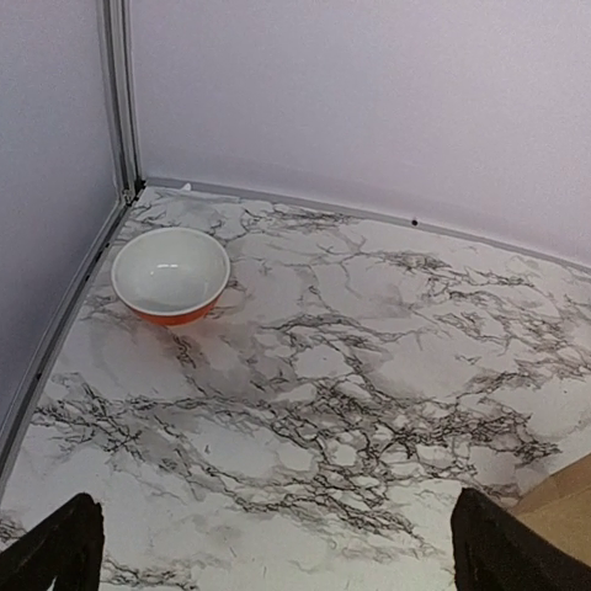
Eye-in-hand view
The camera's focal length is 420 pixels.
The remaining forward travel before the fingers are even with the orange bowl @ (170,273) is 0.35 m.
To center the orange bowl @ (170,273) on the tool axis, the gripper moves 0.11 m left and 0.07 m down.
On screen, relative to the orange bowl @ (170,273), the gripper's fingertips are lower.
